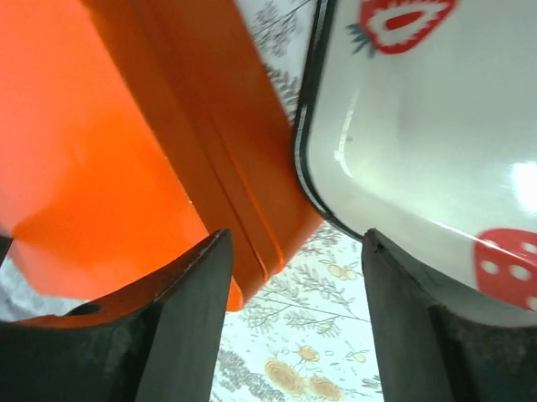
Question: What is the lateral distance, with direction, from the gripper tips to the strawberry tray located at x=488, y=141? Answer in inches. Digits only. Positive means right.
Answer: 3.2

Question: From the tips of the fingers, how far forward along the approach axis is the strawberry tray? Answer in inches. Digits only.
Answer: 1.6

